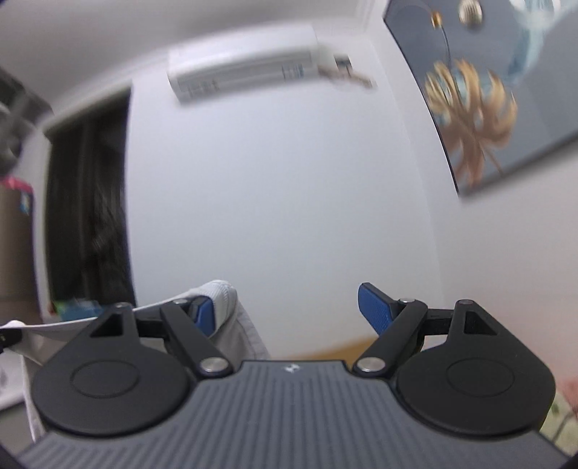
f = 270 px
Prompt: Camera-to-point [102, 236] range in centimetres? Round it. Digits only.
Response: 136

Prompt: Camera-to-point [111, 259] range in centimetres? Round it. Digits only.
Response: 134

Prompt: Camera-to-point [363, 36] range in centimetres? Round it. Digits only.
Response: 138

Prompt: Camera-to-point [397, 280] range in centimetres? Round it. Digits only.
Response: 119

Prompt: Camera-to-point [160, 14] range in centimetres? Round it. Digits only.
Response: 108

Prompt: Camera-to-point [175, 112] range in centimetres? Round it. Digits only.
Response: 135

